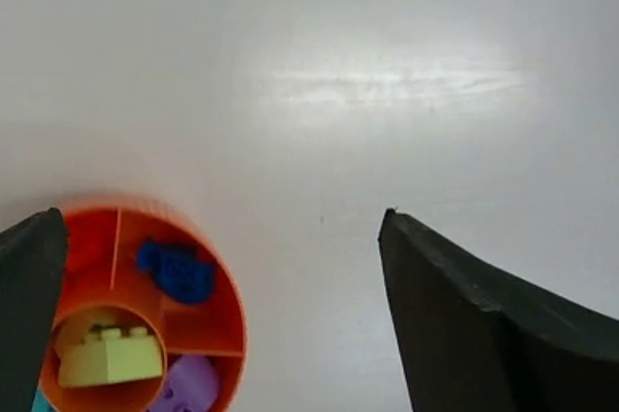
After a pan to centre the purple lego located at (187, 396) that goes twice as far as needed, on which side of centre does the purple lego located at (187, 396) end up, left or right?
right
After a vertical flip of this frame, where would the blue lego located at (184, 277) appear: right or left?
left
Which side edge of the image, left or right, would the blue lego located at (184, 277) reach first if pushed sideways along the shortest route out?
left
